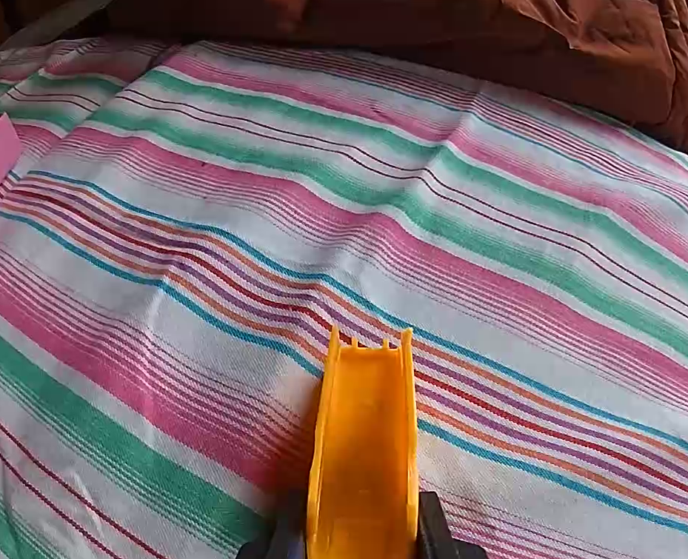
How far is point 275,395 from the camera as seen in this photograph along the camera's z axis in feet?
0.43

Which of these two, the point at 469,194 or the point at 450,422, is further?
the point at 469,194

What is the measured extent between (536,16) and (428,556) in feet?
1.02

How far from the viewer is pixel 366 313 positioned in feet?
0.50

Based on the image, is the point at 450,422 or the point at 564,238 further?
the point at 564,238

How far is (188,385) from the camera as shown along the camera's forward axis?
13.2 centimetres

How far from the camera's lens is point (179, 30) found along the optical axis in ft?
1.01

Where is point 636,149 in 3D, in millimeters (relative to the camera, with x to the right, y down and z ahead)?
(187, -97, 248)

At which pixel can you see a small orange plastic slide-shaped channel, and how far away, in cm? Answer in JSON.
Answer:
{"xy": [364, 460], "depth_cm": 10.8}

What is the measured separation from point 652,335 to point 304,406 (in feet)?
0.46

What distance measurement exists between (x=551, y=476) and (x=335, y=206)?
129mm

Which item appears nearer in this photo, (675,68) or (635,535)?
(635,535)

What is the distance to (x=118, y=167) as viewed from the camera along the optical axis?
0.20m

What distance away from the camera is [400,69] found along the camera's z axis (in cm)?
27.5

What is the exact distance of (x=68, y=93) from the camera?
0.27 meters

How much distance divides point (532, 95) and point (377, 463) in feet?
0.88

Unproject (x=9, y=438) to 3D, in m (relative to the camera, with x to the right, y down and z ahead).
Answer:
(-0.112, 0.045, 0.114)

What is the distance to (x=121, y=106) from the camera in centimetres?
23.6
